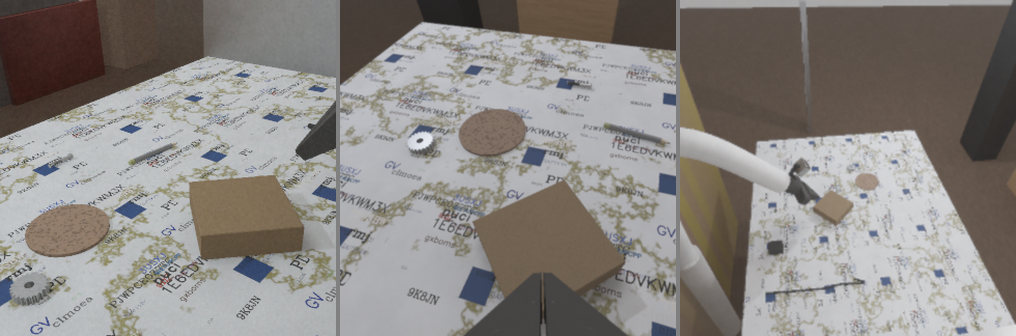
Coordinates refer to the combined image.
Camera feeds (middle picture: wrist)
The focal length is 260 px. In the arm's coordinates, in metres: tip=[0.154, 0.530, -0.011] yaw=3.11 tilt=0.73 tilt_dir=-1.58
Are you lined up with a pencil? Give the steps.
Pencil: at (635, 133)
Spot straight below the gripper: (544, 307)
Offset right in the picture ≈ 0.132 m
Offset up in the picture ≈ 0.223 m
Picture right, in the arm's axes = (cos(yaw), sin(yaw)) = (cos(3.11), sin(3.11)) = (-1.000, 0.032)
Picture up, in the arm's axes = (-sin(yaw), cos(yaw)) = (-0.032, -1.000)
Move = offset right · picture right + offset up · picture up = 0.132 · (-1.000, 0.032) + 0.223 · (-0.032, -1.000) = (-0.139, -0.219) m
Goal = tip + move = (0.154, 0.530) + (-0.139, -0.219) = (0.015, 0.311) m
Length of the move = √((-0.139)² + (-0.219)²) = 0.259 m
Lined up (within 0.02 m)? 0.259 ≥ 0.02, so no
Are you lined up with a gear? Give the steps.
Gear: at (421, 143)
Spot straight below the gripper: (544, 307)
Offset right in the picture ≈ -0.165 m
Offset up in the picture ≈ 0.217 m
Picture right, in the arm's axes = (cos(yaw), sin(yaw)) = (cos(3.11), sin(3.11)) = (-1.000, 0.032)
Picture up, in the arm's axes = (-sin(yaw), cos(yaw)) = (-0.032, -1.000)
Move = offset right · picture right + offset up · picture up = -0.165 · (-1.000, 0.032) + 0.217 · (-0.032, -1.000) = (0.158, -0.222) m
Goal = tip + move = (0.154, 0.530) + (0.158, -0.222) = (0.312, 0.308) m
Length of the move = √(0.158² + (-0.222)²) = 0.272 m
Lined up (within 0.02 m)? 0.272 ≥ 0.02, so no
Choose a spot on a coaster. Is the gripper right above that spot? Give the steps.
Coaster: at (492, 132)
Spot straight below the gripper: (544, 307)
Offset right in the picture ≈ -0.070 m
Offset up in the picture ≈ 0.239 m
Picture right, in the arm's axes = (cos(yaw), sin(yaw)) = (cos(3.11), sin(3.11)) = (-1.000, 0.032)
Picture up, in the arm's axes = (-sin(yaw), cos(yaw)) = (-0.032, -1.000)
Move = offset right · picture right + offset up · picture up = -0.070 · (-1.000, 0.032) + 0.239 · (-0.032, -1.000) = (0.062, -0.241) m
Goal = tip + move = (0.154, 0.530) + (0.062, -0.241) = (0.216, 0.289) m
Length of the move = √(0.062² + (-0.241)²) = 0.249 m
Lined up (within 0.02 m)? 0.249 ≥ 0.02, so no
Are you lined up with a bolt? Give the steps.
Bolt: at (579, 84)
Spot straight below the gripper: (544, 307)
Offset right in the picture ≈ 0.068 m
Offset up in the picture ≈ 0.346 m
Picture right, in the arm's axes = (cos(yaw), sin(yaw)) = (cos(3.11), sin(3.11)) = (-1.000, 0.032)
Picture up, in the arm's axes = (-sin(yaw), cos(yaw)) = (-0.032, -1.000)
Move = offset right · picture right + offset up · picture up = 0.068 · (-1.000, 0.032) + 0.346 · (-0.032, -1.000) = (-0.079, -0.344) m
Goal = tip + move = (0.154, 0.530) + (-0.079, -0.344) = (0.075, 0.186) m
Length of the move = √((-0.079)² + (-0.344)²) = 0.353 m
Lined up (within 0.02 m)? 0.353 ≥ 0.02, so no
